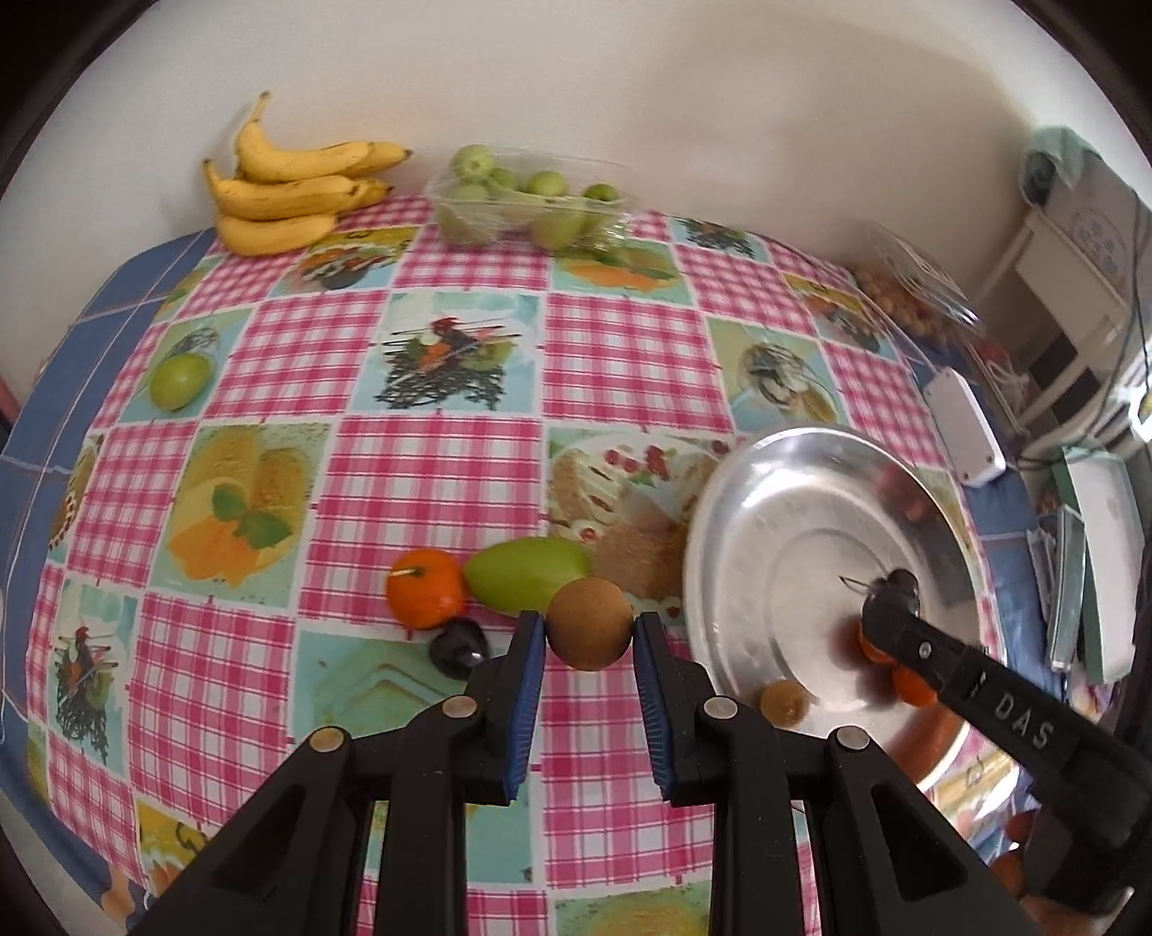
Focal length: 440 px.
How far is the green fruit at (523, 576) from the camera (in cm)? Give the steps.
Physical size ~ 5.2 cm
Endpoints: (466, 582), (590, 569)
Apparent size = sqrt((590 - 466)**2 + (582 - 569)**2) = 125 px
Distance from the camera = focal length * physical size / apparent size = 440 * 5.2 / 125 = 18.3 cm
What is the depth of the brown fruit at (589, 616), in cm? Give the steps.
Physical size ~ 2.6 cm
Endpoints: (589, 577), (589, 670)
Apparent size = 670 - 577 = 93 px
Distance from the camera = focal length * physical size / apparent size = 440 * 2.6 / 93 = 12.3 cm
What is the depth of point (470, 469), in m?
0.229
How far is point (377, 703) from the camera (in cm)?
16.8
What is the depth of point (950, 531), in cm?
22.8
